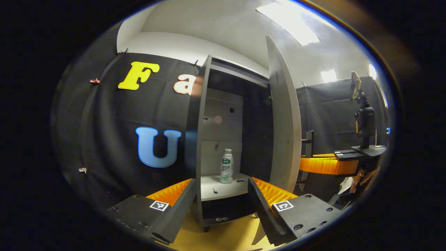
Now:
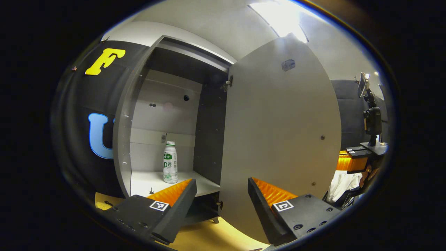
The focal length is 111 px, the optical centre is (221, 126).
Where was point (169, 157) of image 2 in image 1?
[228, 161]
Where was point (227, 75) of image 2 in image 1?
[267, 89]
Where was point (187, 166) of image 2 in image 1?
[236, 169]
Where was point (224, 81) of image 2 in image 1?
[265, 94]
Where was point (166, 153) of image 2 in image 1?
[225, 159]
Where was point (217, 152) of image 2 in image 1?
[266, 154]
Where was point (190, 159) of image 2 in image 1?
[238, 163]
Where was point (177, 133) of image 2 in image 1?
[227, 141]
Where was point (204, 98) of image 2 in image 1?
[247, 109]
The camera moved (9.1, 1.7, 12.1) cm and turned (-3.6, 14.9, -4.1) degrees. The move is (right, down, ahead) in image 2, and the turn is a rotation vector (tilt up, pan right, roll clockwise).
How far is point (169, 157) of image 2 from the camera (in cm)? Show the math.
Same point in image 1: (228, 161)
Lens distortion: too large to triangulate
Depth by eye: about 39.6 cm
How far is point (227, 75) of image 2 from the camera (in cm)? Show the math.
Same point in image 1: (267, 89)
Lens distortion: too large to triangulate
Depth by eye: about 46.6 cm
